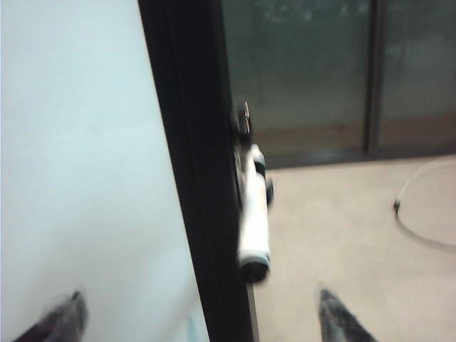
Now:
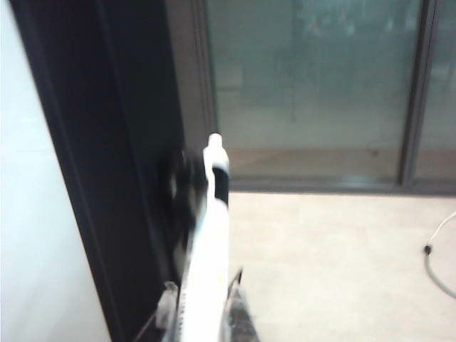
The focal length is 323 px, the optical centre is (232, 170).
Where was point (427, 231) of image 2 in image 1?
[395, 191]
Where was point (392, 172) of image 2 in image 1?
[358, 143]
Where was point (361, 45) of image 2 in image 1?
[317, 26]
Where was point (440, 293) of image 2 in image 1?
[411, 241]
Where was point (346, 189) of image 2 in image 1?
[319, 163]
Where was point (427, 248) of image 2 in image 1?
[396, 205]
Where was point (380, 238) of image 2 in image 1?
[354, 201]
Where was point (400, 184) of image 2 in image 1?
[366, 152]
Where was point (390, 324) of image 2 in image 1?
[370, 272]
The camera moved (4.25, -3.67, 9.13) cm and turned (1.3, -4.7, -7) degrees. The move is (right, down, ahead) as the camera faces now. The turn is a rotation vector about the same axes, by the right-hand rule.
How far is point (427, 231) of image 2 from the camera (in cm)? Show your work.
Match in image 1: (395, 191)
Lens distortion: small
Corrected for the turn = (395, 191) rotated by (-1.3, 4.7, 7) degrees = (426, 222)
Shift in y = 222 - 231 = -9 px, too small to triangulate
Estimated depth ~ 164.0 cm
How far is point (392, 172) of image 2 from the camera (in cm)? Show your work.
Match in image 1: (358, 143)
Lens distortion: small
Corrected for the turn = (358, 143) rotated by (-1.3, 4.7, 7) degrees = (391, 167)
Shift in y = 167 - 172 = -5 px, too small to triangulate
Estimated depth ~ 190.9 cm
